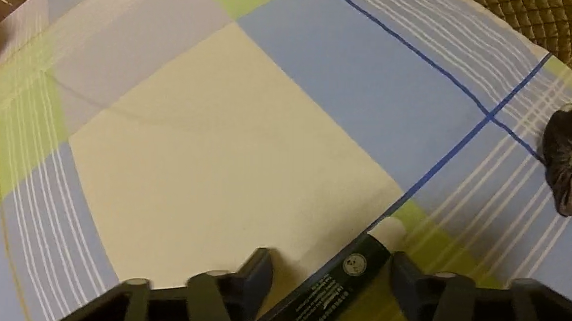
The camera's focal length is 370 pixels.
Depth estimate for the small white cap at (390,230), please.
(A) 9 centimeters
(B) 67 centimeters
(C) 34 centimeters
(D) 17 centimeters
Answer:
D
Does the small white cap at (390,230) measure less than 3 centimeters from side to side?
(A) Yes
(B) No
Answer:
A
